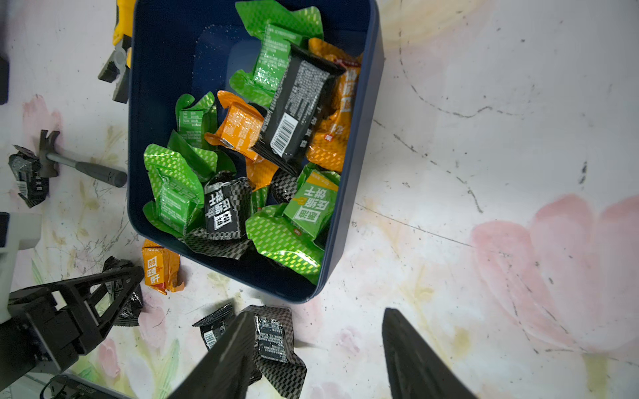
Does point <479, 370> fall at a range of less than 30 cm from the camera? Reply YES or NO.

YES.

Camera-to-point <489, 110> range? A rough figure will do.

Roughly 15 cm.

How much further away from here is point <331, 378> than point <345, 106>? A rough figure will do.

Close to 7 cm.

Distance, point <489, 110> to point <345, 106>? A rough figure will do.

Around 10 cm, point to point.

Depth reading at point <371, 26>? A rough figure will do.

Its depth is about 12 cm.

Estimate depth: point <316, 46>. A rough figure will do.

I'd say 16 cm.

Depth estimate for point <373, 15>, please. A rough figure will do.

It's roughly 11 cm from the lens.

